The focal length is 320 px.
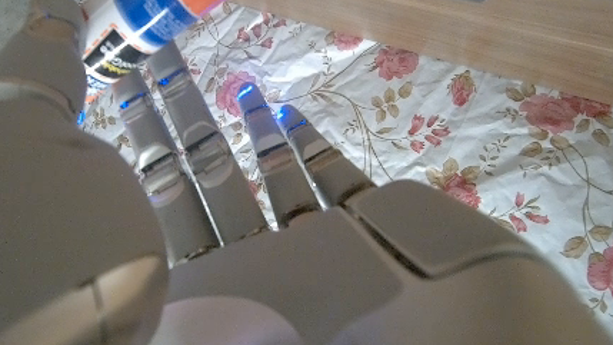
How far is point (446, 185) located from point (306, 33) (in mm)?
310

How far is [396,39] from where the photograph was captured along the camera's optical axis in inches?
19.53

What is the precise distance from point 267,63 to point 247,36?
0.205 feet

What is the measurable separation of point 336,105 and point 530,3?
28.0 centimetres

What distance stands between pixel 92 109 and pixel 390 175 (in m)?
0.64

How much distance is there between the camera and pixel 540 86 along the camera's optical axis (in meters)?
0.51

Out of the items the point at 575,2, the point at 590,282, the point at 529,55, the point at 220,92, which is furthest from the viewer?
the point at 220,92

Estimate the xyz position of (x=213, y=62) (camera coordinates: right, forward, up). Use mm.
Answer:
(-180, 586, 195)

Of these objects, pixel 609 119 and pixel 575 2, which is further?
pixel 609 119

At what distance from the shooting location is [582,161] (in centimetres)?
49.7

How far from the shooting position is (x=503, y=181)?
506 millimetres

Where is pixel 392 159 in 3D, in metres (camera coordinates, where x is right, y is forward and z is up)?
(0.125, 0.530, 0.019)

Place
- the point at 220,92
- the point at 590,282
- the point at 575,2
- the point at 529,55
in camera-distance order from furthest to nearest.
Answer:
the point at 220,92 > the point at 590,282 > the point at 529,55 > the point at 575,2

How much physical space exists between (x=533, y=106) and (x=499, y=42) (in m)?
0.15

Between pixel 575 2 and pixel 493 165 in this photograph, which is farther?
pixel 493 165

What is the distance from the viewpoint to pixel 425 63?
529 mm

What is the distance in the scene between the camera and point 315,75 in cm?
56.0

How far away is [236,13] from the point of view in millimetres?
571

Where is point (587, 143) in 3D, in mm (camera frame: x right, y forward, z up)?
(355, 499, 36)

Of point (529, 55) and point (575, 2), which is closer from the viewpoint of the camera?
point (575, 2)

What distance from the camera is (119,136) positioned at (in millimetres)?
639

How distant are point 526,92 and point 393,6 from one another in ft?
0.81

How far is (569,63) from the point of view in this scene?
40.6 centimetres
